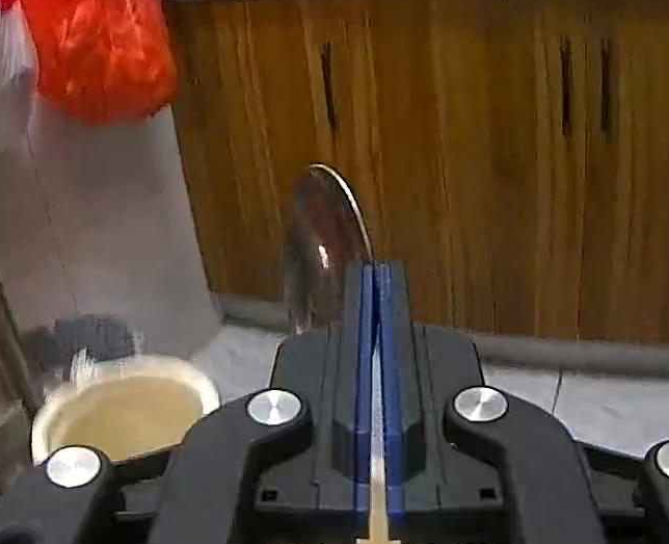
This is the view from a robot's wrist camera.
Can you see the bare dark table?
no

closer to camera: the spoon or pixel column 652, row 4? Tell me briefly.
Closer: the spoon

